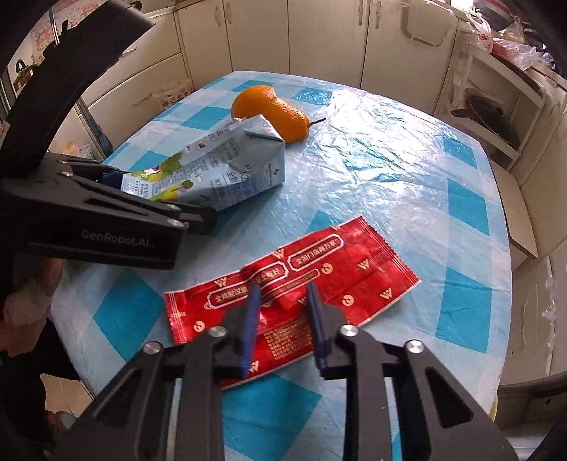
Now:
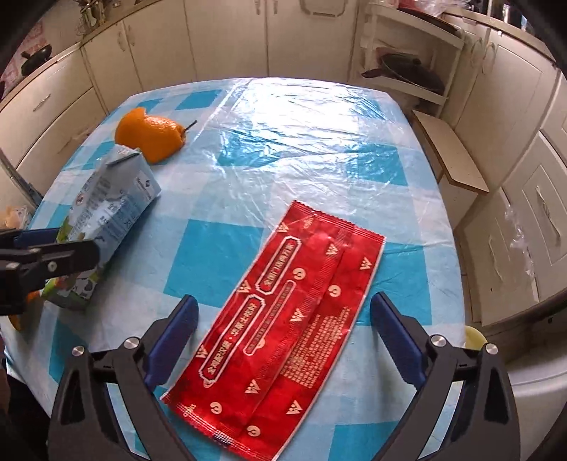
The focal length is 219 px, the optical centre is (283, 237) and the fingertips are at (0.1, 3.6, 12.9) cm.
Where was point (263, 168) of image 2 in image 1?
[386, 184]
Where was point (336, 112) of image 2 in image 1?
[441, 150]
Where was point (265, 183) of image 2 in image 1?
[387, 199]
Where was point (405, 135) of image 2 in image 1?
[491, 189]
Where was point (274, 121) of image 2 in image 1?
[391, 142]
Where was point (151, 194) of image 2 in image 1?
[274, 182]
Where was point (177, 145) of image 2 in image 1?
[302, 135]
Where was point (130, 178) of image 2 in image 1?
[263, 161]
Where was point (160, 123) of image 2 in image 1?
[289, 108]
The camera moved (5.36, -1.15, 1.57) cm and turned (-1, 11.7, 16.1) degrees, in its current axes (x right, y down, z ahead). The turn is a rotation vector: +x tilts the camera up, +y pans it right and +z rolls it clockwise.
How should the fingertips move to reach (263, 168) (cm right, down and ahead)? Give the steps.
Same point in image 1: (386, 184)
Lens distortion: too large to triangulate
Depth ≈ 17.1 cm
Right of the camera ≈ -1.6 cm
Down from the camera ≈ -5.7 cm
Offset = (right, down, depth) - fingertips = (-1.6, -5.7, 17.1) - (0.1, 3.6, 12.9) = (-1.7, -9.3, 4.2) cm
Between the fingers? no
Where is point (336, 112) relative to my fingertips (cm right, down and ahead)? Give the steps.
Same point in image 1: (441, 150)
Lens distortion: too large to triangulate
Depth ≈ 22.0 cm
Right of the camera ≈ 6.2 cm
Down from the camera ≈ -14.6 cm
Offset = (right, down, depth) - fingertips = (6.2, -14.6, 22.0) - (0.1, 3.6, 12.9) = (6.1, -18.2, 9.1) cm
Between the fingers? no
